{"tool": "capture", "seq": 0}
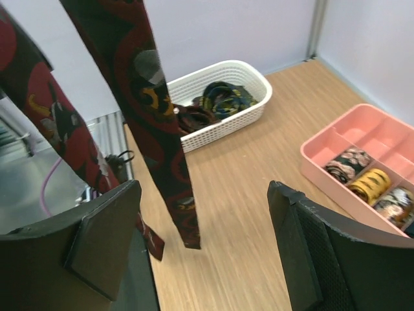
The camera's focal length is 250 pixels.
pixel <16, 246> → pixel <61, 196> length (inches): 29.0
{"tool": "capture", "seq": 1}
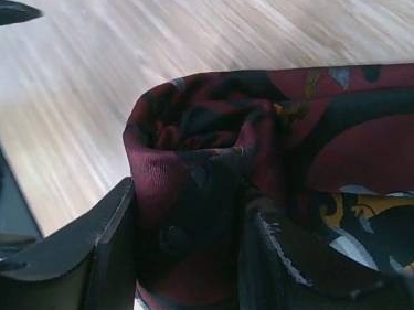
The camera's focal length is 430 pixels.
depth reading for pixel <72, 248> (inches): 3.3
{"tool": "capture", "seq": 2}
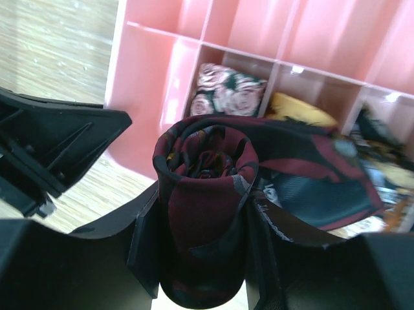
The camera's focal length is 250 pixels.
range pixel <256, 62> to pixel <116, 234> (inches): 8.6
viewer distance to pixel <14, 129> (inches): 5.9
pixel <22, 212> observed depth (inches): 6.1
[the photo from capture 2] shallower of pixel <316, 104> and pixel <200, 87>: pixel <200, 87>
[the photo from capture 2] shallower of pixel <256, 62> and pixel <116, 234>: pixel <116, 234>
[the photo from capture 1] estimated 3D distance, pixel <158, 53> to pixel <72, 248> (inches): 5.8
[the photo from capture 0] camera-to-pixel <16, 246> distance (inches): 2.1
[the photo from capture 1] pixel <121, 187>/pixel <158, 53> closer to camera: pixel <121, 187>
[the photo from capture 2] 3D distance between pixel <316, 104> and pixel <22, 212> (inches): 9.5
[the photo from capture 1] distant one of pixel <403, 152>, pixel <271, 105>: pixel <271, 105>
